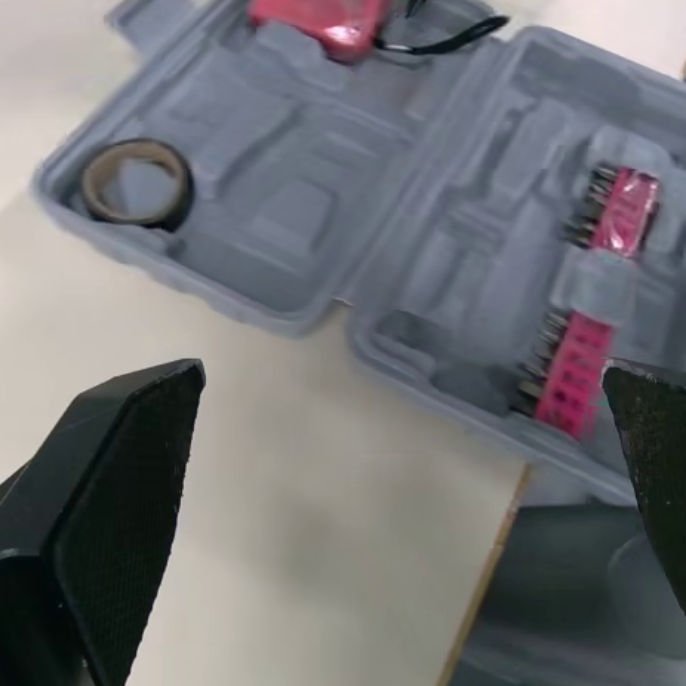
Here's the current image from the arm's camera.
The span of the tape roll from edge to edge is 0.043 m.
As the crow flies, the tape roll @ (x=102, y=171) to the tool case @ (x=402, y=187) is 0.117 m.
